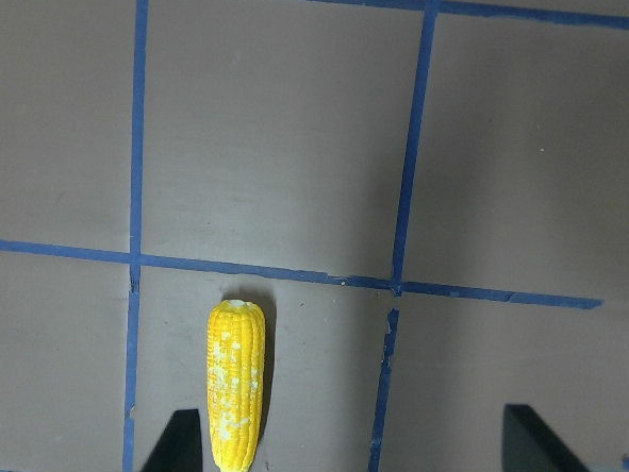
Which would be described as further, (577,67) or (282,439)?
(282,439)

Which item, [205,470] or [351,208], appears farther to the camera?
[205,470]

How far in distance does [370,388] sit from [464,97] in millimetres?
274

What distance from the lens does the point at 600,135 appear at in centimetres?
42.0

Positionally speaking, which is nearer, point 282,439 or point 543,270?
point 543,270

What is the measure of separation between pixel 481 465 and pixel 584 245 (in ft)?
0.752

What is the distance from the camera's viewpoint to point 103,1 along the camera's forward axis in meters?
0.413

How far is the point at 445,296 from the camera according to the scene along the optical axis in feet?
1.465

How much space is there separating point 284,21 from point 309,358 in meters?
0.298

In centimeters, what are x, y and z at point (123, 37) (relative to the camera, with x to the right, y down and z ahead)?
(-16.1, -16.8, 41.7)

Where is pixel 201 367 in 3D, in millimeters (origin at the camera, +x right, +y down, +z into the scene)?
(-107, 125, 465)

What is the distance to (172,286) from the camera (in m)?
0.453

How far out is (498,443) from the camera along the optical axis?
0.469 metres

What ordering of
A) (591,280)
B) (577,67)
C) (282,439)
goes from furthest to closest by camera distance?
(282,439)
(591,280)
(577,67)

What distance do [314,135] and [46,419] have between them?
14.90 inches

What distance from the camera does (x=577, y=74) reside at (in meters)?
0.412

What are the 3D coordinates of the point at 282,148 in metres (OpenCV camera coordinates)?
(-0.028, -0.076, 0.429)

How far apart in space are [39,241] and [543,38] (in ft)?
1.547

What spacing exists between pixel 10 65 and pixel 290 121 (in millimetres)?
247

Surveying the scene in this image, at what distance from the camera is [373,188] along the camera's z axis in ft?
1.419

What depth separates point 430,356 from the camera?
457 millimetres

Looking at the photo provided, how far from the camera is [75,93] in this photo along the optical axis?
0.426 m

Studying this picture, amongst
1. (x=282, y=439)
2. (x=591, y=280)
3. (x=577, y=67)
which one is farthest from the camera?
(x=282, y=439)
